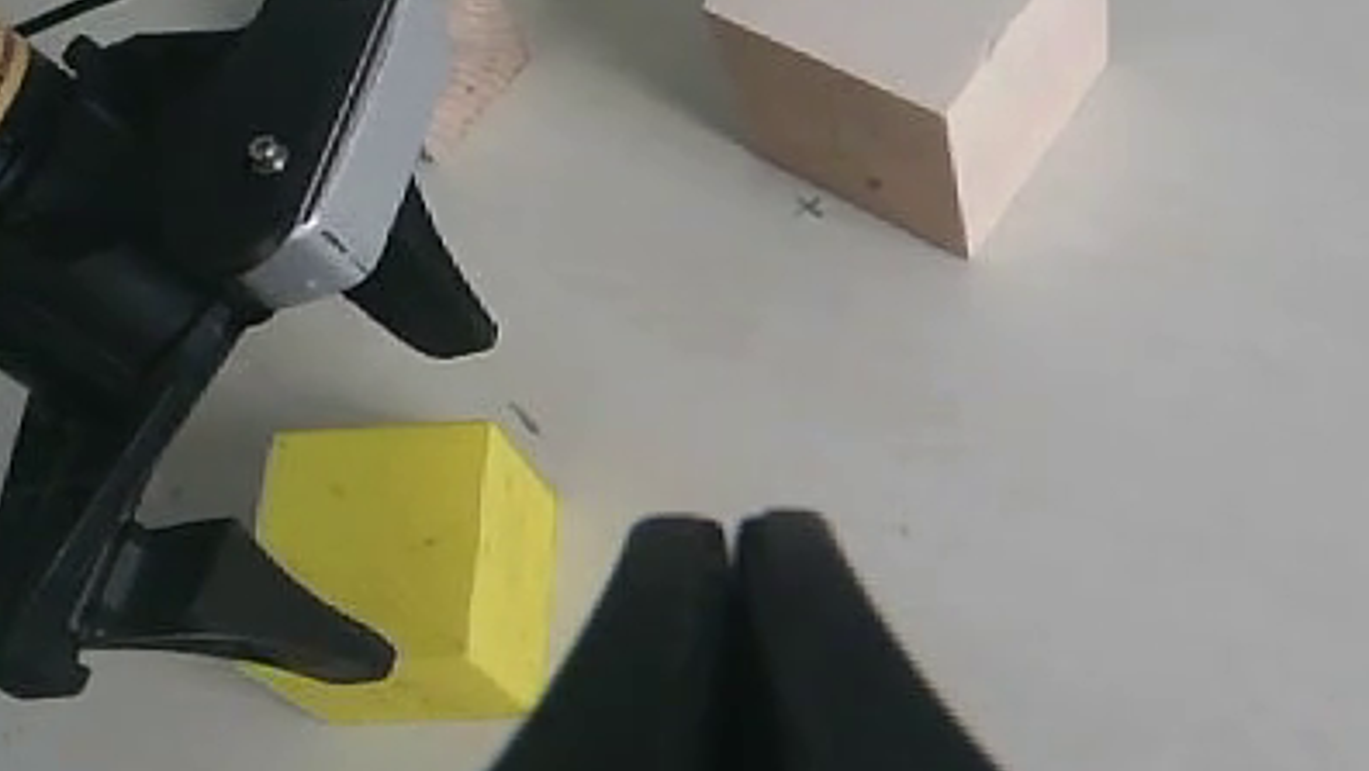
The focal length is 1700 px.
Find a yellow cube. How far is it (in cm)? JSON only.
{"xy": [413, 527], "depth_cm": 42.1}
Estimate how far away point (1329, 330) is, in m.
0.46
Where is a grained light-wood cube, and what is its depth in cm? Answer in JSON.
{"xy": [910, 19], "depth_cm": 44.7}
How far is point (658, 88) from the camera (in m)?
0.55
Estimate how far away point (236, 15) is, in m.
0.60
